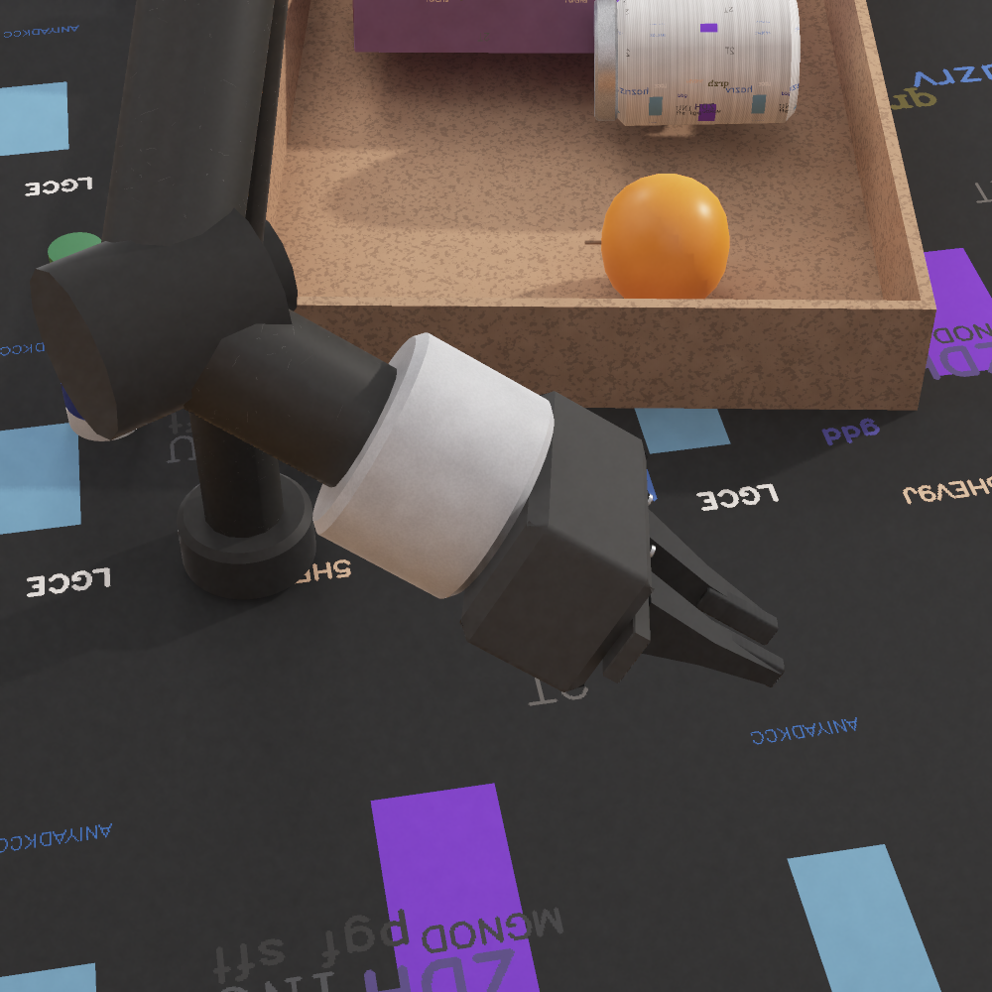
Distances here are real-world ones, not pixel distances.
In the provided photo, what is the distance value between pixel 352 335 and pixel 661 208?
7.77 inches

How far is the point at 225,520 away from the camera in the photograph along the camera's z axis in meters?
1.016

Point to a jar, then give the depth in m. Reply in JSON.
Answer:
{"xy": [695, 62], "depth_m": 1.252}

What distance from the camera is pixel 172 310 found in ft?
1.867

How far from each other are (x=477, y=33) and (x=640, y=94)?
0.137 meters

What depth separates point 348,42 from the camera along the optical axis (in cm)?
143.3

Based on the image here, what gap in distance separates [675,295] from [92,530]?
0.366 m

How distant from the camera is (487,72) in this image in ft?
4.601

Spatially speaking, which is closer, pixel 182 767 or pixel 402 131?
pixel 182 767

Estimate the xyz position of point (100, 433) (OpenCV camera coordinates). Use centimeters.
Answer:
(-11.9, -1.9, 59.4)

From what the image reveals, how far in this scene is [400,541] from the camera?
588mm

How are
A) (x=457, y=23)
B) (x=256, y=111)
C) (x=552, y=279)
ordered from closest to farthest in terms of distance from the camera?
(x=256, y=111)
(x=552, y=279)
(x=457, y=23)

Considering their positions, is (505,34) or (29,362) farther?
(505,34)

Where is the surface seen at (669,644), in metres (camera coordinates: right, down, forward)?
(0.054, 0.046, 0.608)

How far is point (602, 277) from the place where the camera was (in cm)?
123.2

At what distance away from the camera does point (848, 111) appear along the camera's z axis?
1.353 meters

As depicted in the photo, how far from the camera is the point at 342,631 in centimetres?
102.4

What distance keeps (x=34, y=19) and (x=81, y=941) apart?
81.5 cm
